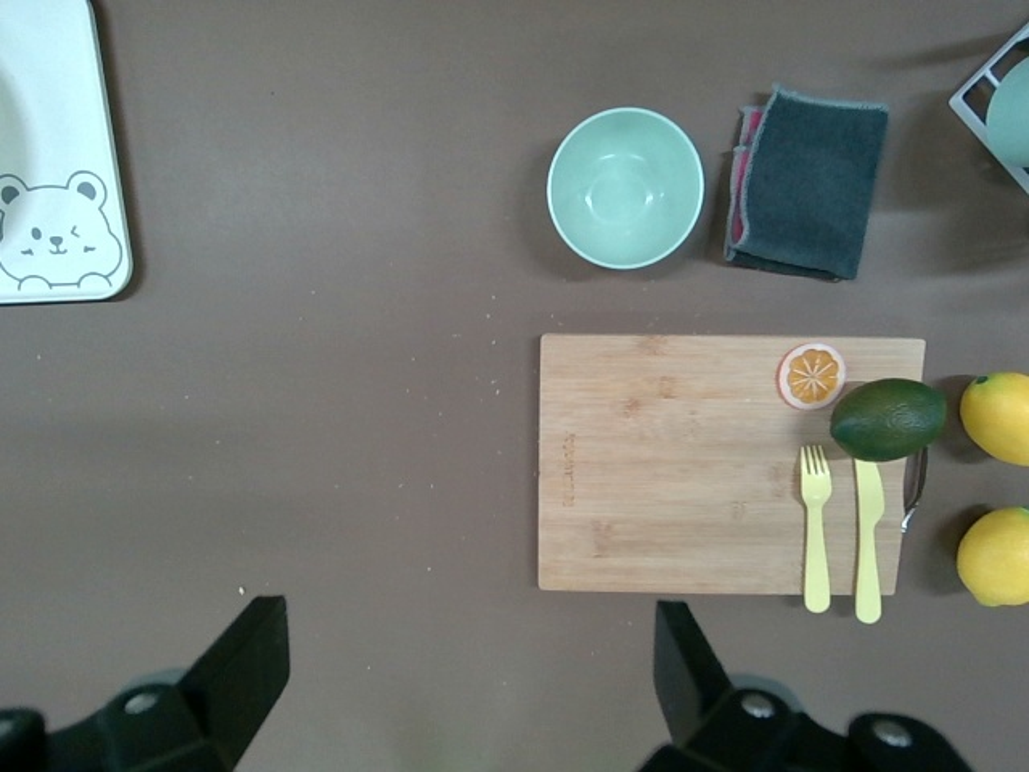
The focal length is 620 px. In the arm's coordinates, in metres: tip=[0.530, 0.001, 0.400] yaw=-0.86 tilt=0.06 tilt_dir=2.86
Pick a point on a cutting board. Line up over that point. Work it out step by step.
Cutting board: pixel (669, 433)
Spot straight below the gripper: (524, 388)
Offset right in the image ≈ 0.127 m
Offset up in the image ≈ -0.039 m
Image right, in the arm's axes = (cos(yaw), sin(yaw)) = (cos(-0.86), sin(-0.86)) = (0.652, -0.758)
Image up, in the arm's axes = (-sin(yaw), cos(yaw)) = (0.758, 0.652)
Move = offset right × image right + offset up × image up = 0.127 × (0.652, -0.758) + (-0.039) × (0.758, 0.652) = (0.053, -0.122) m
Target = tip + move = (0.530, 0.001) + (0.053, -0.122) = (0.583, -0.121) m
Distance to move = √(0.053² + (-0.122)²) = 0.133 m
Lined up before moving (within 0.02 m)? 0.133 ≥ 0.02, so no
